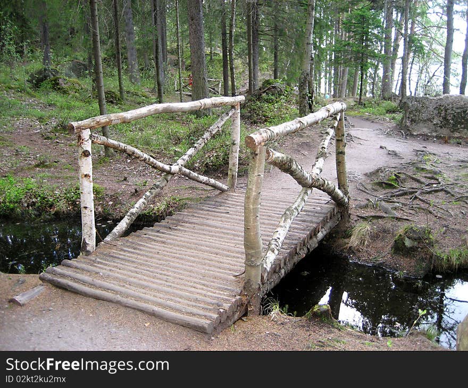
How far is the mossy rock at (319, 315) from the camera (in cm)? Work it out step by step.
Endpoints: (305, 316), (332, 316)
True span ≈ 24.9 cm
Apparent span = 332 - 305 = 27 px
Focal length ≈ 380 px
Depth = focal length × true span / apparent span = 380 × 24.9 / 27 = 350.4 cm
